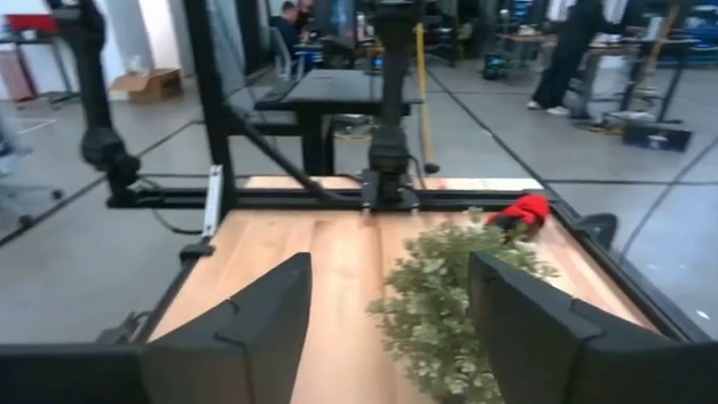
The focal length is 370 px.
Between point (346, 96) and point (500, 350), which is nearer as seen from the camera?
point (500, 350)

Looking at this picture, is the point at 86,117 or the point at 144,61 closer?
the point at 86,117

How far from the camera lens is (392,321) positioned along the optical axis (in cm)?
36.8

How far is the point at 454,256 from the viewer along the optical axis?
0.347m

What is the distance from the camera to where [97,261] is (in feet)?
6.694

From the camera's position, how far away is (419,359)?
33.1 centimetres

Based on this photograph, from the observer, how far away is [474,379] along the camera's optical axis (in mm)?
310

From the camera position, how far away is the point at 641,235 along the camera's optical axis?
7.827 ft

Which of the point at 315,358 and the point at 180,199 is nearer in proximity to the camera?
the point at 315,358

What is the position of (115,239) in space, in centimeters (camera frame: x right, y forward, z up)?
(-149.1, 224.0, -23.2)

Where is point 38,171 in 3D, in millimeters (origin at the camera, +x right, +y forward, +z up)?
(-2736, 3115, 263)

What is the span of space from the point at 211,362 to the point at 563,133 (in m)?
4.874

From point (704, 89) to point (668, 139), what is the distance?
8.261 ft

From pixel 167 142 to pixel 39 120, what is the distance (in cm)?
203.6

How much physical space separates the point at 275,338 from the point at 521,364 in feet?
0.169

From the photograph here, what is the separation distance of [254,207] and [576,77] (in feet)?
17.186

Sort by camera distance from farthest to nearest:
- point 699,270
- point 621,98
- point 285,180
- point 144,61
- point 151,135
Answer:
point 144,61 > point 621,98 > point 151,135 > point 699,270 > point 285,180

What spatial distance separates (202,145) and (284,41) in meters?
1.791

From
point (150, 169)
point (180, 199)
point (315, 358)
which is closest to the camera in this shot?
point (315, 358)

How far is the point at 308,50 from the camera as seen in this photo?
13.854 ft

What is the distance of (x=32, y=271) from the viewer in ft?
6.402

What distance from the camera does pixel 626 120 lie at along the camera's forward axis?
160.44 inches

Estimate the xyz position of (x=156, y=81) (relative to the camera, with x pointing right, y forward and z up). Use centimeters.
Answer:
(-286.0, 518.7, 169.6)
